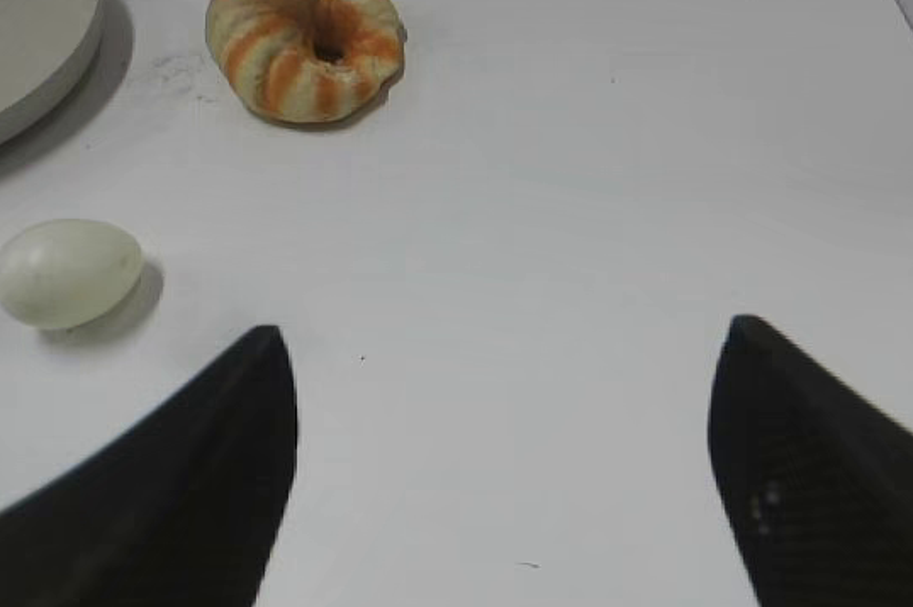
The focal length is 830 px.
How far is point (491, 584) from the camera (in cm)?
30.0
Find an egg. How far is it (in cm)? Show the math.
Location: (68, 273)
Edge pixels: (67, 219), (67, 328)
Apparent size = 328 - 219 = 109 px
Physical size: about 4.4 cm
Depth = focal length * physical size / apparent size = 830 * 4.4 / 109 = 33.5 cm
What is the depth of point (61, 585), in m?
0.064
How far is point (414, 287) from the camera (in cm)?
37.3
